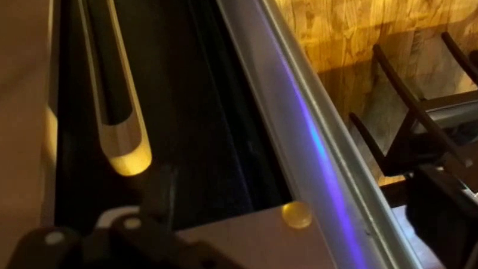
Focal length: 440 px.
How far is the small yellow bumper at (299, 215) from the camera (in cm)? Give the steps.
Real span ~ 1.2 cm
Opposite edges: (281, 215), (312, 215)
Apparent span = 312 - 281 = 31 px
Distance = focal length * real span / apparent span = 440 * 1.2 / 31 = 17.0 cm
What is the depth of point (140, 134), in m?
0.25
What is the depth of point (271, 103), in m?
0.28
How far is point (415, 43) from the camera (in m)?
2.25
